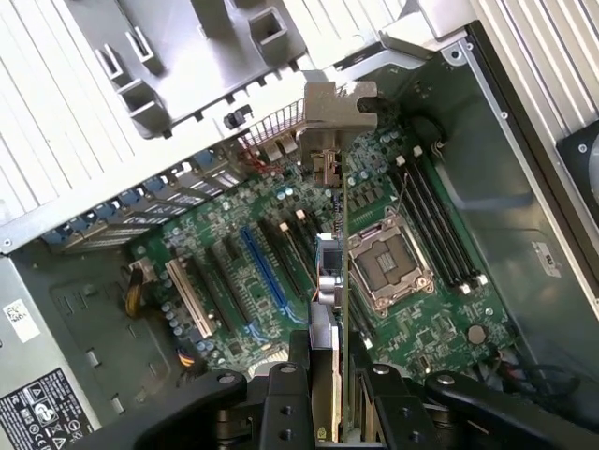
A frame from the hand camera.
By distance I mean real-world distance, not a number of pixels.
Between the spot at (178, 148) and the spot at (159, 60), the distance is 8 inches.
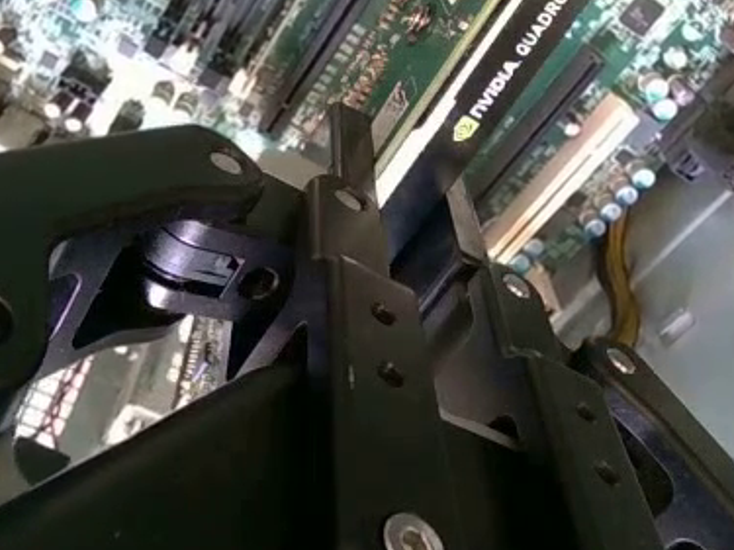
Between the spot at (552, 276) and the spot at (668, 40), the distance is 4 inches.
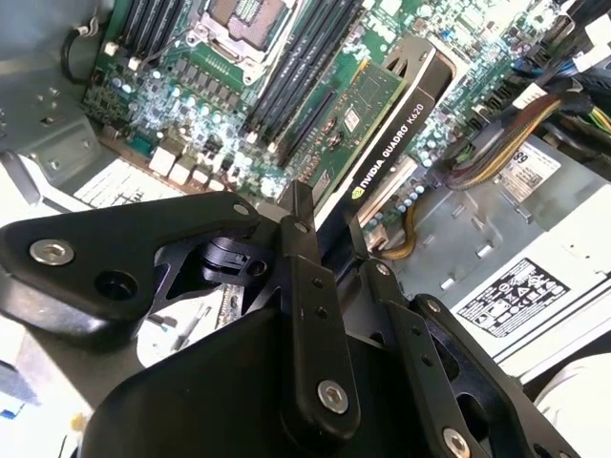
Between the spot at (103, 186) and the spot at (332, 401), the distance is 11 inches.
